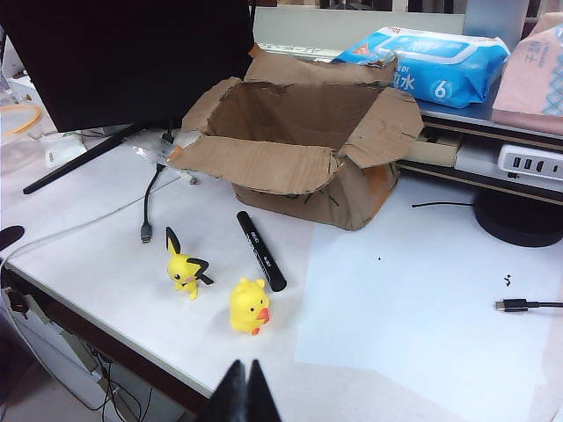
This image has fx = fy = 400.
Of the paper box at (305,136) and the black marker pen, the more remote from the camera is the paper box.
